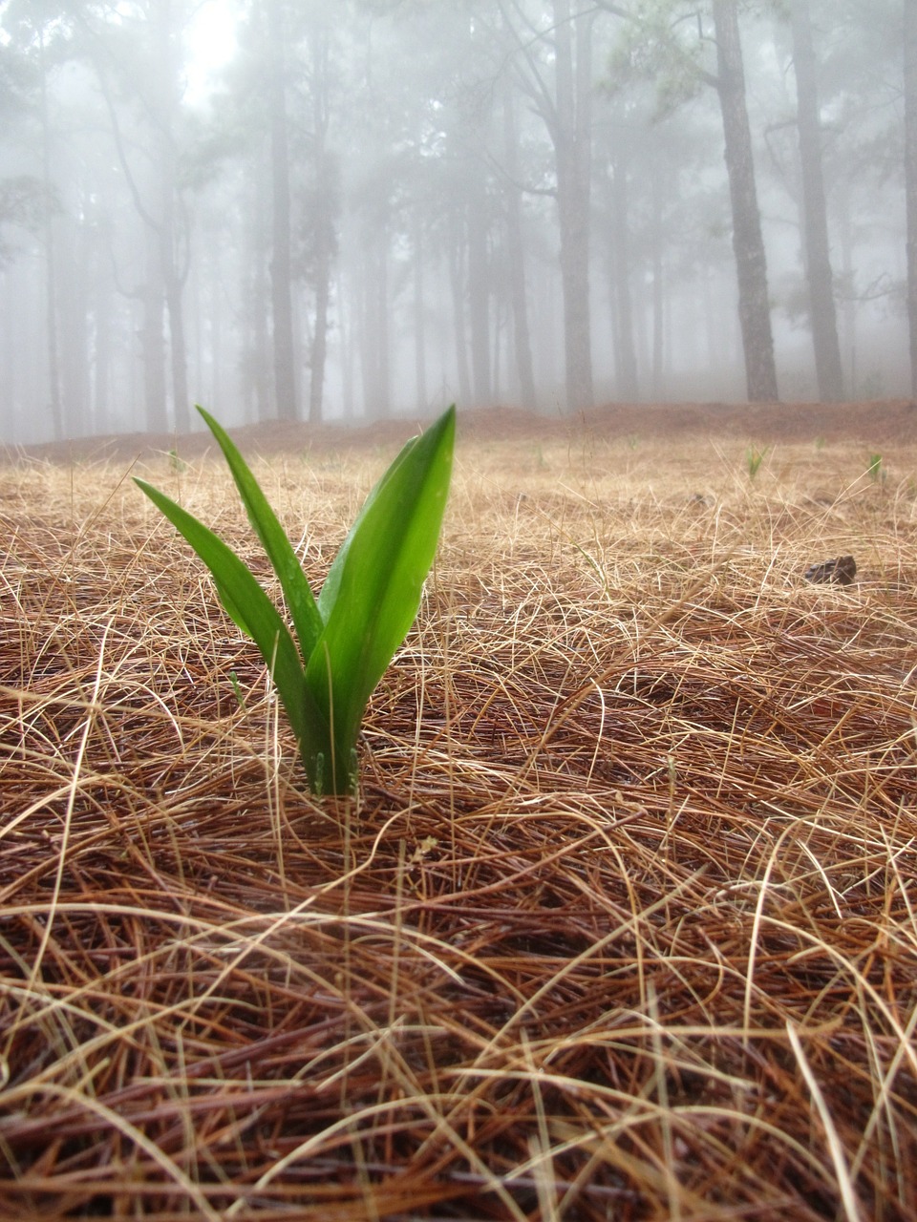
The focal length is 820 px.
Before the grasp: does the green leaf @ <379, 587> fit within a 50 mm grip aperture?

Yes

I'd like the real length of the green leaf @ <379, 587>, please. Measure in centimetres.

14.6 cm

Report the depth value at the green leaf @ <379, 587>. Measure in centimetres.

30.1 cm

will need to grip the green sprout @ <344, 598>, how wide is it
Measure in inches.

4.5 in

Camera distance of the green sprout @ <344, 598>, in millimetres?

302 mm

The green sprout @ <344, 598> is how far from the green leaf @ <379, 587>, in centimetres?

1.4 cm

